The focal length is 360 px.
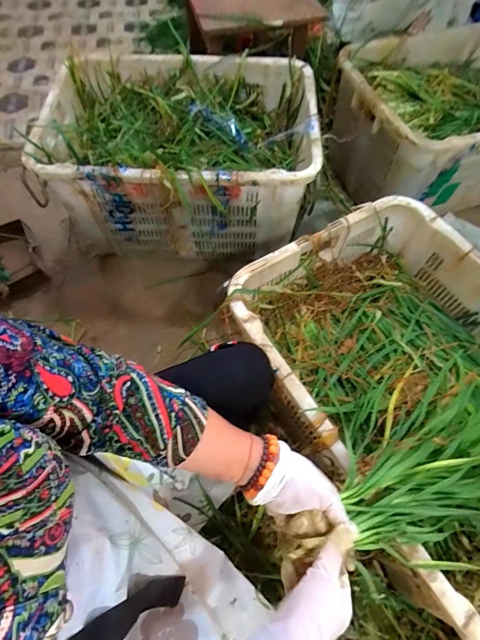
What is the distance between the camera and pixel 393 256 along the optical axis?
0.869 metres

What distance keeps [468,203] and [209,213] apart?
90.6 cm

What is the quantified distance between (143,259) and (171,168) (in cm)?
39.3

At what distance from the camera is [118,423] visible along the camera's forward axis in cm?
31.6

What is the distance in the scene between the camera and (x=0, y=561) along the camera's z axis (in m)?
0.188

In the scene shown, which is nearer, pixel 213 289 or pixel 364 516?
pixel 364 516

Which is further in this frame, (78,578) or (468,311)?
(468,311)

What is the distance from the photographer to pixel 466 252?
71.8 centimetres

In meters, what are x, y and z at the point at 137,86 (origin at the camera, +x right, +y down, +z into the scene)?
(-0.352, -0.799, 1.245)

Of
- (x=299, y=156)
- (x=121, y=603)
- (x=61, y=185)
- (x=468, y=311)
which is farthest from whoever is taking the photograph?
(x=299, y=156)

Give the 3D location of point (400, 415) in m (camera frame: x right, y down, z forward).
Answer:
(0.294, 0.174, 0.665)

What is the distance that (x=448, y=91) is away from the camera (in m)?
1.079

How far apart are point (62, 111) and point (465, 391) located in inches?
49.29

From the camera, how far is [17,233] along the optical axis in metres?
1.154

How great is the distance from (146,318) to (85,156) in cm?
51.5

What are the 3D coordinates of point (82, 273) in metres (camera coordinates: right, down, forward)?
(-0.510, -0.150, 1.173)

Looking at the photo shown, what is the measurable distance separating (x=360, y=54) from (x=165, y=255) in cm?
87.8

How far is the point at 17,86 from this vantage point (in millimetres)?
1656

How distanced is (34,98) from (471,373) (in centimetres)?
207.3

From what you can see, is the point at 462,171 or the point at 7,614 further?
the point at 462,171

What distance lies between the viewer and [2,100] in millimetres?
1656

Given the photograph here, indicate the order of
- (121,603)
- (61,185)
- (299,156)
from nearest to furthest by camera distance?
1. (121,603)
2. (61,185)
3. (299,156)

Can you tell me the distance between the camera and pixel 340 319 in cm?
78.3
